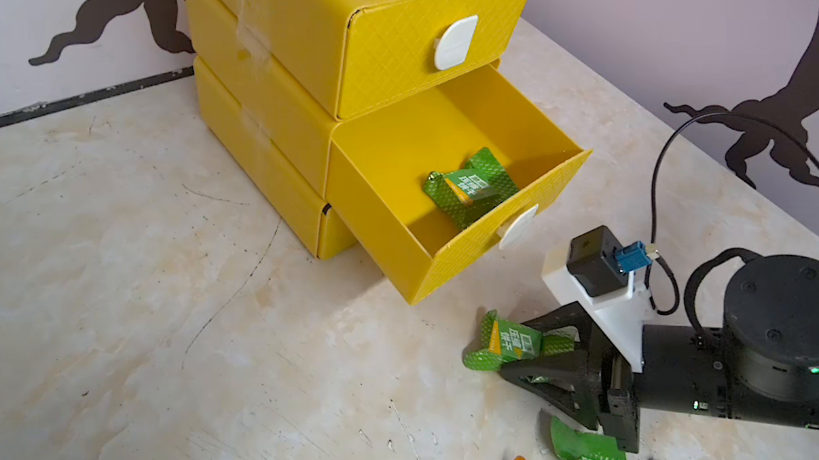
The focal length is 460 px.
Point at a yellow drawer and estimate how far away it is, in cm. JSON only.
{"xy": [318, 226], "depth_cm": 36.7}
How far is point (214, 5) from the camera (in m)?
0.339
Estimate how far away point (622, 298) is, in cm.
28.9
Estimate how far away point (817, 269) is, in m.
0.248
